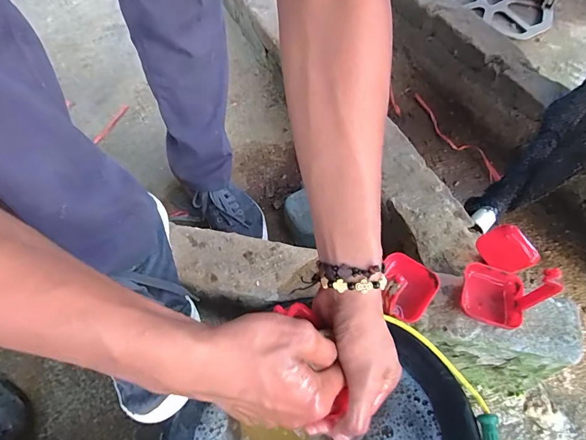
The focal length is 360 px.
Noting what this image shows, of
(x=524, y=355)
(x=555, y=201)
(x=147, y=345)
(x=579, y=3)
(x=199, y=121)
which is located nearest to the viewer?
(x=147, y=345)

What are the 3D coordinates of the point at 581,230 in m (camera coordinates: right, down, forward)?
(0.574, 0.021, 0.671)

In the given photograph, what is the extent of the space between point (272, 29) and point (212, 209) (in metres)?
0.462

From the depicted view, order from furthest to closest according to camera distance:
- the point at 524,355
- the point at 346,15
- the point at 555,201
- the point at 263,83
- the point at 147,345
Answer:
the point at 263,83 > the point at 555,201 > the point at 524,355 > the point at 346,15 > the point at 147,345

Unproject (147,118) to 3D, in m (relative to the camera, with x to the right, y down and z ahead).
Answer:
(-0.363, -0.253, 0.965)

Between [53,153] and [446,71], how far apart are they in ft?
3.000

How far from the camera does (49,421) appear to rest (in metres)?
0.557

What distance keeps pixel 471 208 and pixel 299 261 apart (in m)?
0.309

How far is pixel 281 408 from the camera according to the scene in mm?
229

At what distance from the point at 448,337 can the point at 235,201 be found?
0.472 meters

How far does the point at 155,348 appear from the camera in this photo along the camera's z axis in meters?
0.208

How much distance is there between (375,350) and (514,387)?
0.345 metres

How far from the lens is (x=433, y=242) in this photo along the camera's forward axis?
1.651 feet

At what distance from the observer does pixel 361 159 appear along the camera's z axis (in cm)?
25.3

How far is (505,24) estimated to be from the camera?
44.39 inches

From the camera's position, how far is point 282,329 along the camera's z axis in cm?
23.7

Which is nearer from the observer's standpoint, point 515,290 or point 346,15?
point 346,15

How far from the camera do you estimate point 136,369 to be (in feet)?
0.684

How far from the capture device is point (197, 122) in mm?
630

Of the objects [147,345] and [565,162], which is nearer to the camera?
[147,345]

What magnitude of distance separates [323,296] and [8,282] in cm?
19.9

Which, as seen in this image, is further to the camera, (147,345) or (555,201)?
(555,201)

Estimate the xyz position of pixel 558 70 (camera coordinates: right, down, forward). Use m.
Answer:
(0.746, -0.417, 0.976)
